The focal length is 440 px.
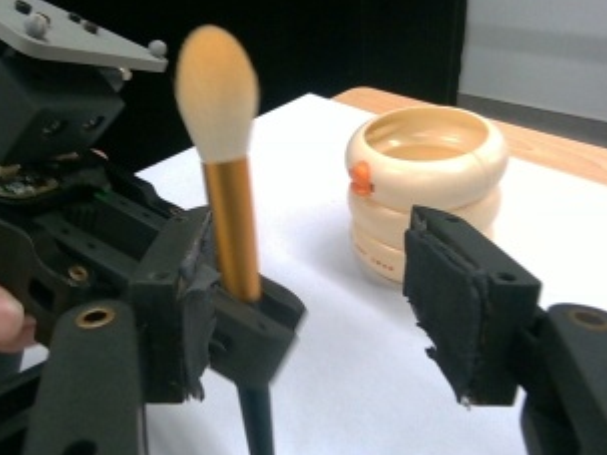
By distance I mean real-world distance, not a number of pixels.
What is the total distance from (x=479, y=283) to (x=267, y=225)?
0.322 metres

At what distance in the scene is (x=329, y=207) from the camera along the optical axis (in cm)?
40.3

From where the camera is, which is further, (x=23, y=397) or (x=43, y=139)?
(x=43, y=139)

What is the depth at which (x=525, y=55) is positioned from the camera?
5.329 ft

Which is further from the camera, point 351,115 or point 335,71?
point 335,71

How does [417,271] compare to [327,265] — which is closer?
[417,271]

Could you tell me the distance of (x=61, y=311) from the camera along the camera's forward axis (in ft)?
0.399

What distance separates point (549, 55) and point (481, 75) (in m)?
0.240

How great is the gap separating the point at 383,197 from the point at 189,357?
21.2cm

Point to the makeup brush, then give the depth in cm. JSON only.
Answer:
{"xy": [229, 213], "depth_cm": 12.6}

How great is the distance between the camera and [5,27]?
0.397 ft

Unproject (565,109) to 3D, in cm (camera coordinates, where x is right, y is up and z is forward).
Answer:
(95.4, 43.3, 164.9)

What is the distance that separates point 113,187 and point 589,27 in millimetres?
1757

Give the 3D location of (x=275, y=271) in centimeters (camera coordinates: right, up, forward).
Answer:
(-2.3, -3.5, 34.4)

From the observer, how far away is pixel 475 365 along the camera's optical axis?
0.261 feet

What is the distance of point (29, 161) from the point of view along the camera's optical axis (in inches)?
5.93

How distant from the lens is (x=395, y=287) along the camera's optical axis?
318mm

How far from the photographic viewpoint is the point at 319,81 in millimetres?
1412
